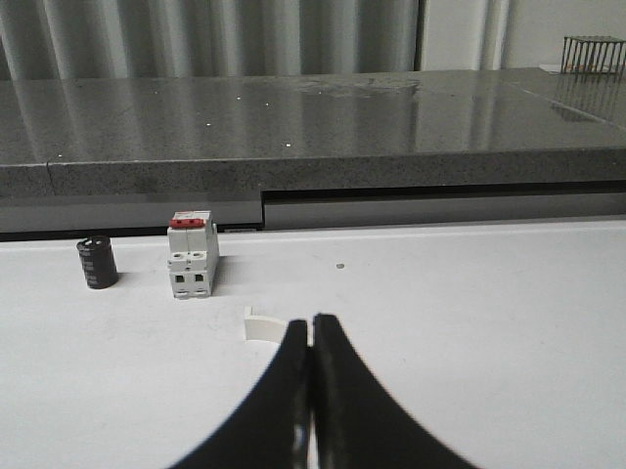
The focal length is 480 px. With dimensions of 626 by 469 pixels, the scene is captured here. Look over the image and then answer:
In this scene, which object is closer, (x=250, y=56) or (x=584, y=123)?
(x=584, y=123)

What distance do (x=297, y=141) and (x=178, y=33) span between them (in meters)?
0.576

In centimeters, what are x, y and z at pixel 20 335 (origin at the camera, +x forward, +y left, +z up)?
(42.0, 25.0, -9.7)

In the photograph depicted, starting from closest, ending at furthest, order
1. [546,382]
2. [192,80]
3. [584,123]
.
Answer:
[546,382]
[584,123]
[192,80]

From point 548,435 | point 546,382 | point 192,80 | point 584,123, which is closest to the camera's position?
point 548,435

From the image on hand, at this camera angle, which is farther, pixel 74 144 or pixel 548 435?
pixel 74 144

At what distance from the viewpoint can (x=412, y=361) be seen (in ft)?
1.259

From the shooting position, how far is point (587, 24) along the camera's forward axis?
3.510 ft

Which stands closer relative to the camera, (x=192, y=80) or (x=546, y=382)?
(x=546, y=382)

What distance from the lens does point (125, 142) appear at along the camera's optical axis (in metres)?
0.604

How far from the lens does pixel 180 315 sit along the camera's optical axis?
0.442m

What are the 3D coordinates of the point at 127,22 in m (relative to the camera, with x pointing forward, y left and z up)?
(1.008, 0.378, 0.416)

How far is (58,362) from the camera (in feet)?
1.272

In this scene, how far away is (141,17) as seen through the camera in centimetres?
101.9

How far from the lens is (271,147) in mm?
580

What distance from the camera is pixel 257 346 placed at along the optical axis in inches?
15.85

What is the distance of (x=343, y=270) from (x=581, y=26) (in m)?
0.931

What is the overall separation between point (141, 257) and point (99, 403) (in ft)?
0.692

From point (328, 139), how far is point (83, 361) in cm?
36.8

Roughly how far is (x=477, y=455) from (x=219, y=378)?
18.8cm

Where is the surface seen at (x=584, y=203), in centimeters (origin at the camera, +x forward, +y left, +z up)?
(60.4, -34.1, 2.4)

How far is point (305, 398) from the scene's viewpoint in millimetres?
80
